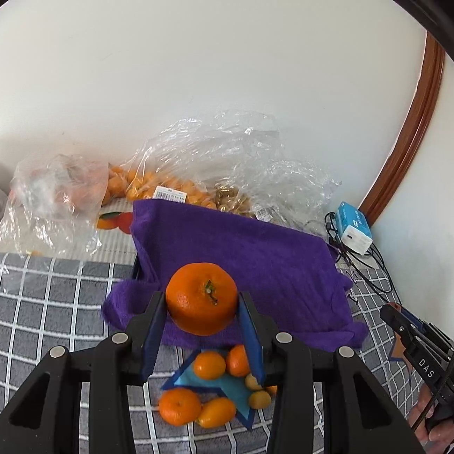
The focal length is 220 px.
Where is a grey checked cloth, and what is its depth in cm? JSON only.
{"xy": [50, 290], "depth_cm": 21.7}
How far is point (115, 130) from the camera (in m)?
0.357
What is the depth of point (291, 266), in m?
0.350
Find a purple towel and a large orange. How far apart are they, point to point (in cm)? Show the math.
Purple towel: at (288, 273), depth ~ 33.9 cm
Large orange: at (201, 293), depth ~ 10.6 cm
Difference across the image ~ 15.0 cm
Depth difference = 33.9 - 10.6 = 23.3 cm
Distance = sqrt(difference across the image**2 + depth difference**2) = sqrt(15.0**2 + 23.3**2) = 27.7 cm
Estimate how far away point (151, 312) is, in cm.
9.5
